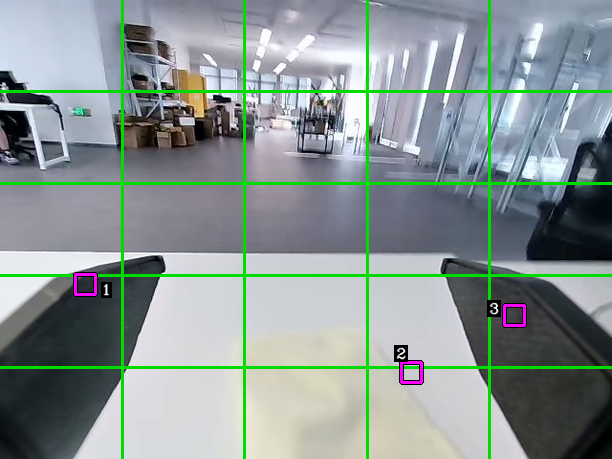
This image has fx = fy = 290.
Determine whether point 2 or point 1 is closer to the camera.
Point 1.

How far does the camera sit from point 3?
65 mm.

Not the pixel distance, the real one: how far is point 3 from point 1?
95 mm.

